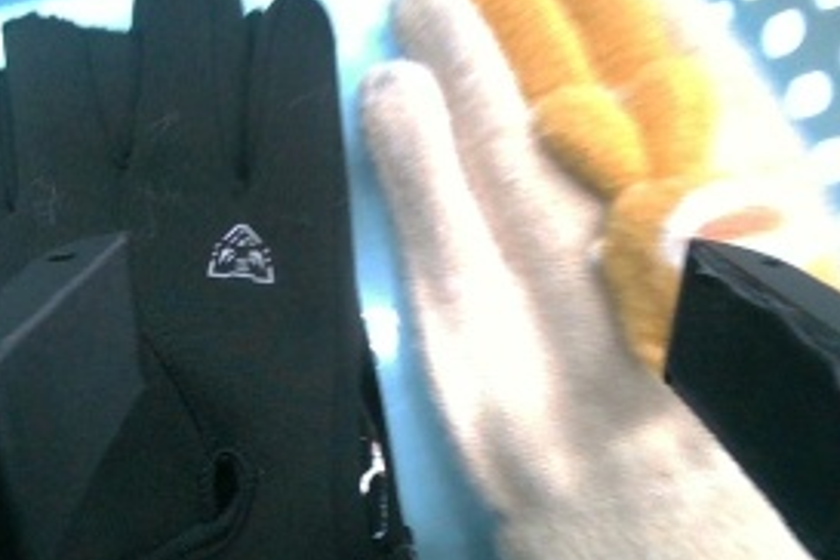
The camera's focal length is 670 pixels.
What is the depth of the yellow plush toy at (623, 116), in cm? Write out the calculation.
Actual span ≈ 4.9 cm
Edges: (552, 150), (747, 59)
Apparent span = sqrt((747 - 552)^2 + (150 - 59)^2) = 215 px
Distance = focal length * actual span / apparent span = 670 * 4.9 / 215 = 15.3 cm
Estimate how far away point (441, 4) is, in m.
0.169
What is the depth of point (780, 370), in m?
0.075
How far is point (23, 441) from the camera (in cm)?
6.9
